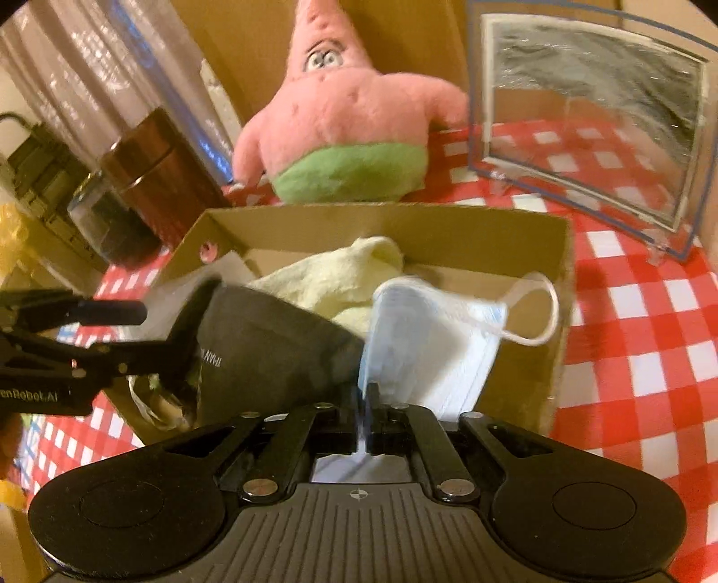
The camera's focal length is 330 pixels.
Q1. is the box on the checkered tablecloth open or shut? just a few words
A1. open at the top

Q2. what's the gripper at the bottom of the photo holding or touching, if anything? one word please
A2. mask

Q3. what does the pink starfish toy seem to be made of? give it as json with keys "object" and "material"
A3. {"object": "pink starfish toy", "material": "plush fabric"}

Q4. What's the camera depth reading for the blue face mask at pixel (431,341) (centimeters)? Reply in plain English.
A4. I'd say 13.3 centimeters.

